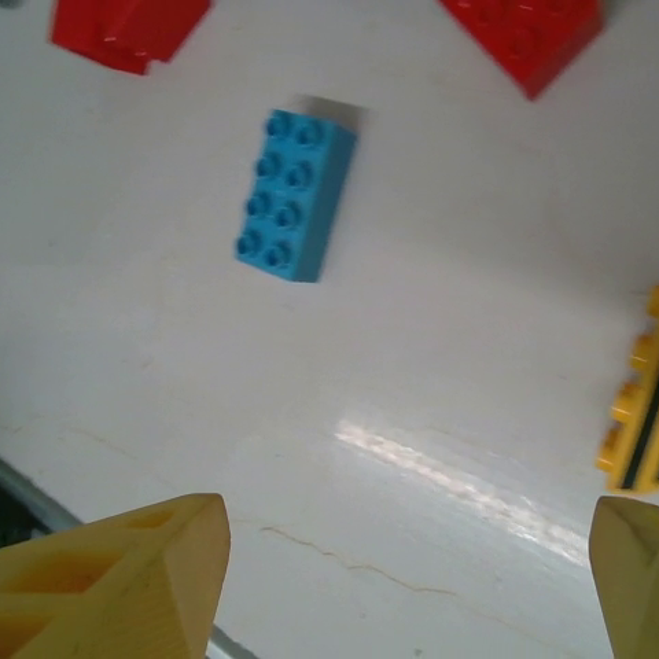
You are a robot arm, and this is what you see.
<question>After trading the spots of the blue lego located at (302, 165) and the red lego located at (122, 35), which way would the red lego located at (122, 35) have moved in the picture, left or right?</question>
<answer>right</answer>
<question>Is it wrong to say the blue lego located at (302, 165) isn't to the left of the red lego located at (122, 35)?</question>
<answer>no</answer>
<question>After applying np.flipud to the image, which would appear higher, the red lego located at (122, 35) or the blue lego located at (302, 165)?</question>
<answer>the blue lego</answer>
